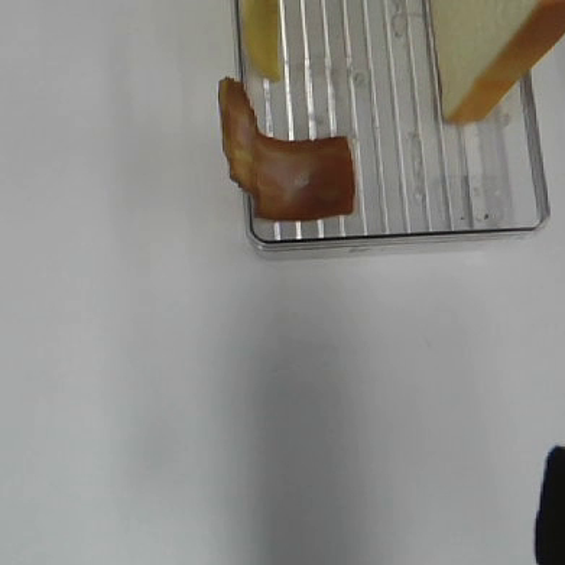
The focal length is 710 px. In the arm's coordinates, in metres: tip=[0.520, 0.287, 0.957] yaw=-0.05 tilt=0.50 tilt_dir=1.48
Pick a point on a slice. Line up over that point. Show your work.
Slice: at (490, 42)
Spot straight below the gripper: (229, 446)
Offset right in the picture ≈ 0.109 m
Offset up in the picture ≈ 0.178 m
Picture right, in the arm's axes = (cos(yaw), sin(yaw)) = (cos(-0.05), sin(-0.05)) = (0.999, -0.050)
Picture up, in the arm's axes = (-sin(yaw), cos(yaw)) = (0.050, 0.999)
Move = offset right · picture right + offset up · picture up = 0.109 · (0.999, -0.050) + 0.178 · (0.050, 0.999) = (0.118, 0.172) m
New position = tip + move = (0.520, 0.287) + (0.118, 0.172) = (0.638, 0.459) m
Length of the move = √(0.118² + 0.172²) = 0.209 m
Already lined up (within 0.02 m)? 0.209 ≥ 0.02, so no
